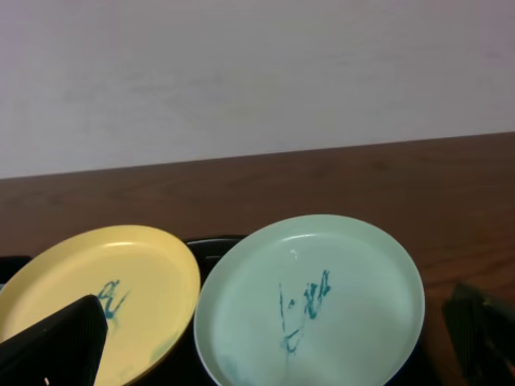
- From the wrist camera view, how far is the light blue plate at (310, 310) from the fingertips?
- Around 19.8 cm.
- What is the projected distance from the fingertips to the yellow plate at (124, 263) along the approach direction?
- Around 21.9 cm.
- How should I move, left or right, to get my gripper in line with the yellow plate at (124, 263)?
- Left.
